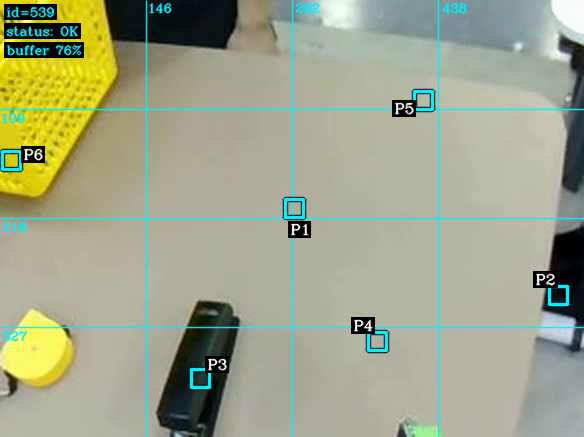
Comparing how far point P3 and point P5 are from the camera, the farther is point P5.
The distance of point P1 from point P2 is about 1.058 meters.
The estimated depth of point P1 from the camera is 0.657 meters.
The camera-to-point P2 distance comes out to 1.519 meters.
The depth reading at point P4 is 0.568 meters.
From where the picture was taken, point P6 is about 0.636 meters away.
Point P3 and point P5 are 0.360 meters apart.
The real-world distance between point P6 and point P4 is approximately 0.367 meters.
